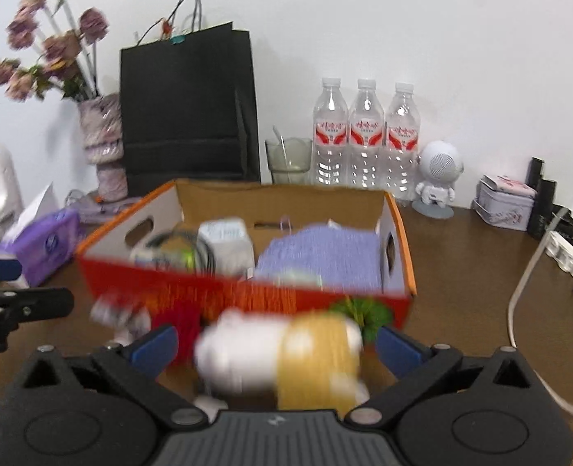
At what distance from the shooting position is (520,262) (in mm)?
363

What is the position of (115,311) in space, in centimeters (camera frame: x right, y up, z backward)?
(-18.2, -8.1, -27.9)

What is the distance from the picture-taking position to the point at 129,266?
24.9 centimetres

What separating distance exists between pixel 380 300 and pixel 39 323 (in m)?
0.37

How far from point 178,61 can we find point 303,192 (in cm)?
32.5

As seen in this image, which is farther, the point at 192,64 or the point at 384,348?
the point at 192,64

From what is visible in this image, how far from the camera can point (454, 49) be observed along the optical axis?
0.42 meters

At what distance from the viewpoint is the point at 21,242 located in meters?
0.29

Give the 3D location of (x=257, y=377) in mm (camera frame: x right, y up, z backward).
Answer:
(-19, -97, -190)

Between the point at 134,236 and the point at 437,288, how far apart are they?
0.39 metres

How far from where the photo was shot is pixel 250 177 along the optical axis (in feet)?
1.79

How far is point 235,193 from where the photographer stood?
44.7 centimetres

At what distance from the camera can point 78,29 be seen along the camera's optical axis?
37.2 cm

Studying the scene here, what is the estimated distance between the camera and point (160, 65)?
0.46m

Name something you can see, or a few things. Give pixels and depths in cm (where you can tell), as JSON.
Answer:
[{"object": "small tin", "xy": [506, 203], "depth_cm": 44.9}, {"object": "glass", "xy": [289, 160]}, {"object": "round white astronaut speaker", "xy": [439, 179], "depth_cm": 48.0}, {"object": "white cable", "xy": [521, 285]}]

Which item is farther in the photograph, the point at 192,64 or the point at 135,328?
the point at 192,64

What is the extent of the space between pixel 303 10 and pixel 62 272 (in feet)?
1.96

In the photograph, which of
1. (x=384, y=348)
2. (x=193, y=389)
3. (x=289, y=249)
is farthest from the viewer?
(x=289, y=249)
